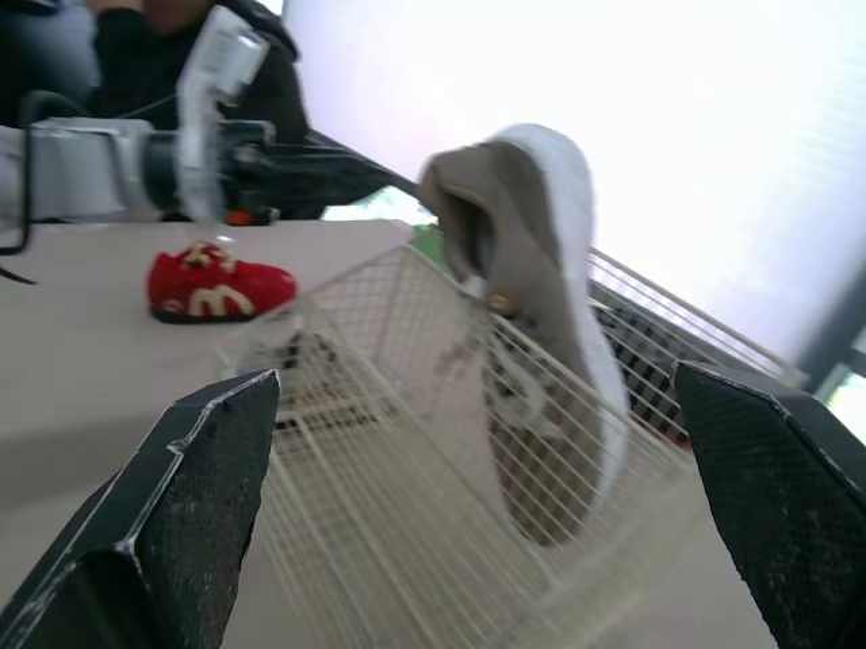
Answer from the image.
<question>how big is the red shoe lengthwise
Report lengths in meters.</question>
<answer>About 0.141 meters</answer>
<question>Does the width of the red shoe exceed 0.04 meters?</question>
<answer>Yes</answer>
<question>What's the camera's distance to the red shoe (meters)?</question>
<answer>About 0.519 meters</answer>
